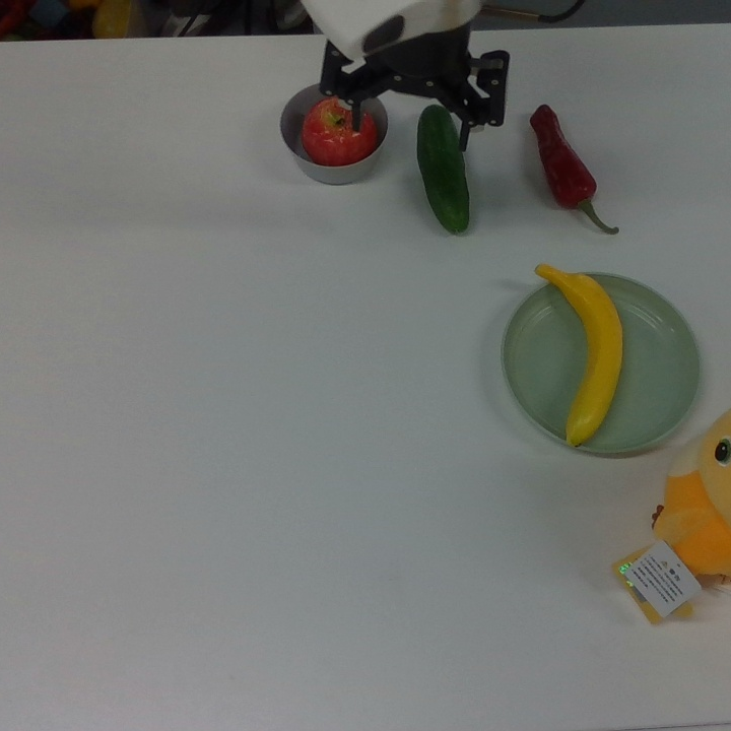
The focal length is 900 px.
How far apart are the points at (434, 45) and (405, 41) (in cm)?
2.0
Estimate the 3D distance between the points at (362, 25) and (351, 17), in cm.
0.9
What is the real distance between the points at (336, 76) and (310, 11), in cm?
12.2
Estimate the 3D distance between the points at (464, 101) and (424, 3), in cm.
14.9
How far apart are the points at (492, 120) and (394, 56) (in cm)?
11.5
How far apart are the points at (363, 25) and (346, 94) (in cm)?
16.2
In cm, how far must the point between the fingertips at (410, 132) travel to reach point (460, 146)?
4.7
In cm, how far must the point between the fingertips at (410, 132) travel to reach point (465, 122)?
6.3
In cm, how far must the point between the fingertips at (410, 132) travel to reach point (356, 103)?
6.4
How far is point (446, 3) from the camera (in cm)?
59.3
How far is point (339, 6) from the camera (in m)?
0.583
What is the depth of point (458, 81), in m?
0.703
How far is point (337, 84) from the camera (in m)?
0.726
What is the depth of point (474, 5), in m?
0.615
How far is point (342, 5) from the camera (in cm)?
58.3
